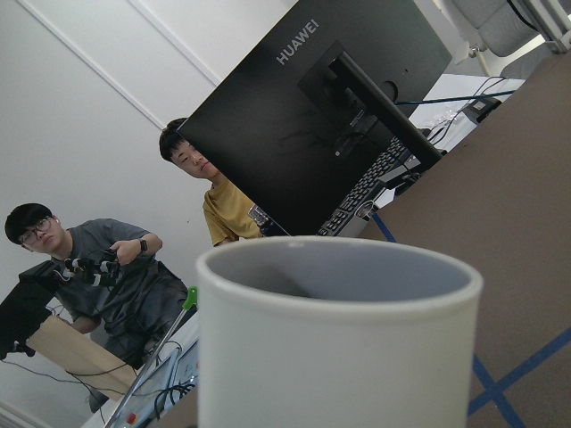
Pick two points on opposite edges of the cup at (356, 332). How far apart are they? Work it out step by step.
Actual size ~ 7.1 cm
Opposite edges: (199, 332), (474, 332)
Apparent size = 474 - 199 = 275 px
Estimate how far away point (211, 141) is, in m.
0.71
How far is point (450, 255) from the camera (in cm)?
50.4
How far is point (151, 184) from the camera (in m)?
2.65
